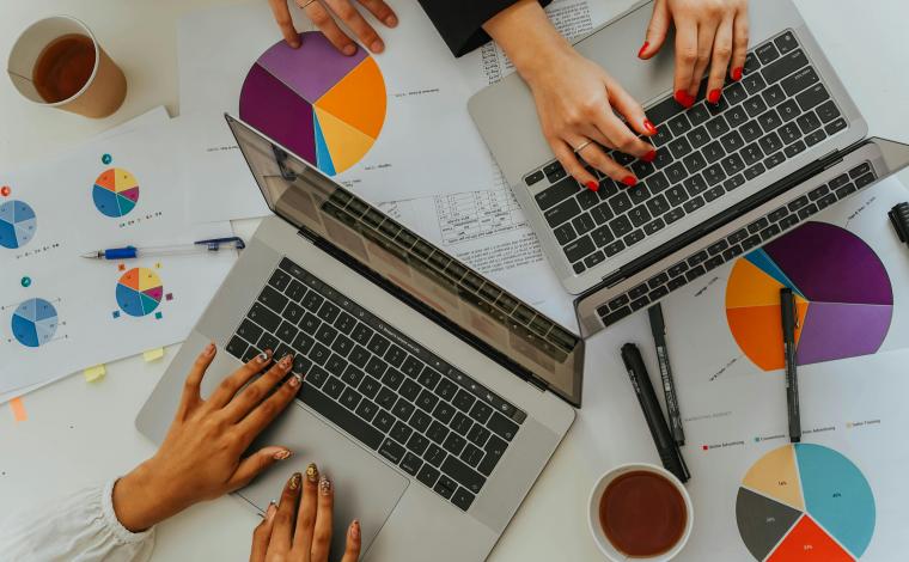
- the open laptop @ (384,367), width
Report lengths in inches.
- 11.4 inches
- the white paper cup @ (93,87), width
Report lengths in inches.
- 3.2 inches
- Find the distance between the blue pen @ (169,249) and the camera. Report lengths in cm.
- 94.4 centimetres
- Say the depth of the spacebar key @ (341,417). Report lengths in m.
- 0.887 metres
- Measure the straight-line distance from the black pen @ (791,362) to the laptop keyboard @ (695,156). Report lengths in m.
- 0.205 metres
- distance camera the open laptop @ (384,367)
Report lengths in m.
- 0.887 metres
